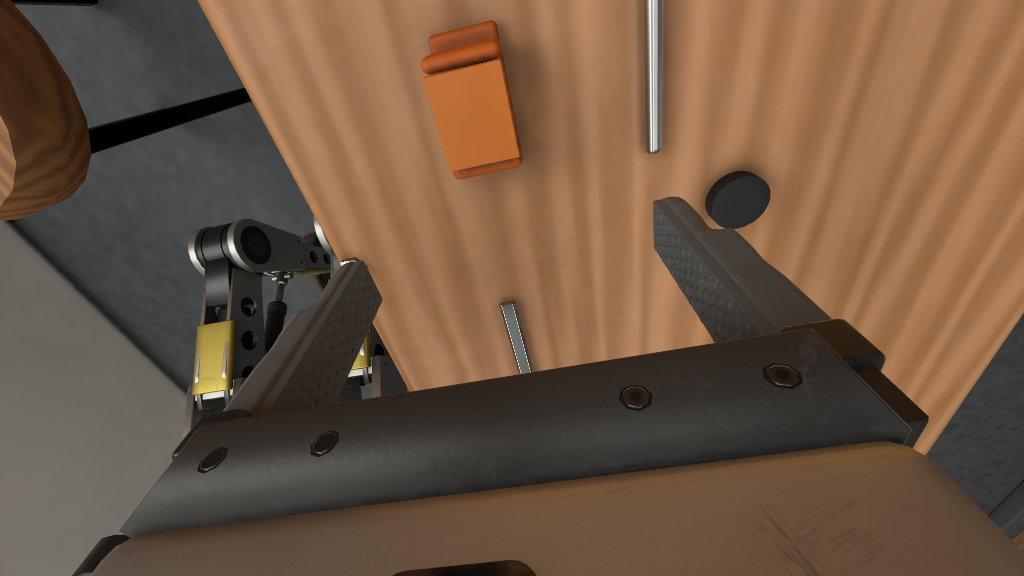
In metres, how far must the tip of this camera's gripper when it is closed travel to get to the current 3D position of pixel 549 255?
0.233

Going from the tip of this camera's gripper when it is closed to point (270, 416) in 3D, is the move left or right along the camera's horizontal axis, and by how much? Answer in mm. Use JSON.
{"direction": "left", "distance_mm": 43}

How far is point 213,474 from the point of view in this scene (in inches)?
2.52

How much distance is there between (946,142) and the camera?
0.321 m

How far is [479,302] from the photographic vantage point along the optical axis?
0.414 meters

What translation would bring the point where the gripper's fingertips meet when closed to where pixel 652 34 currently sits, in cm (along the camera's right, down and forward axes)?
(9.8, -16.0, 11.4)

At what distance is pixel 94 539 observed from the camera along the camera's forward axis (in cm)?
118.9

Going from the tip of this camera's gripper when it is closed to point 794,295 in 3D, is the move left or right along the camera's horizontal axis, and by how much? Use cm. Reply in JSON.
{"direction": "right", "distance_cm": 6.4}

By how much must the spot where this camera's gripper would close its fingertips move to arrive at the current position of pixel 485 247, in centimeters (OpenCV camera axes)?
(-2.4, -2.6, 22.4)

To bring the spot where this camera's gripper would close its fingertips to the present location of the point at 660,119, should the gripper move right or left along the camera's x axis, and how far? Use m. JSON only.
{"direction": "right", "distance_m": 0.115}

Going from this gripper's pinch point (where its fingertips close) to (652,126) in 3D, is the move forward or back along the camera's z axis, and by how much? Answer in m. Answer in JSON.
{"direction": "forward", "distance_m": 0.148}

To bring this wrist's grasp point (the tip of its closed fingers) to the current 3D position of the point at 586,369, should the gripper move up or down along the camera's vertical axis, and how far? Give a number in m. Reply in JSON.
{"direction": "down", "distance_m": 0.027}

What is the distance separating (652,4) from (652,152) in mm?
98

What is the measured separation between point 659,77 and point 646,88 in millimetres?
11

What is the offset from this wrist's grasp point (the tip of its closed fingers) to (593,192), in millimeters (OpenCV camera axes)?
(74, -71, 193)

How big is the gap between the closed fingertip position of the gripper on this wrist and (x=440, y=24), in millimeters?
216

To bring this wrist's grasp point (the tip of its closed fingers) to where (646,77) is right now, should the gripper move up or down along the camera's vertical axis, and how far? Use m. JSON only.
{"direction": "up", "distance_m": 0.139}

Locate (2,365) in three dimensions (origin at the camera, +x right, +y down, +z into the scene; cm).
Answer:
(-138.6, 21.1, 106.1)

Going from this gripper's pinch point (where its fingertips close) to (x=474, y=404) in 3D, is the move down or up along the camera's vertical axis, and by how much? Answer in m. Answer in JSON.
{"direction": "down", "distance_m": 0.033}
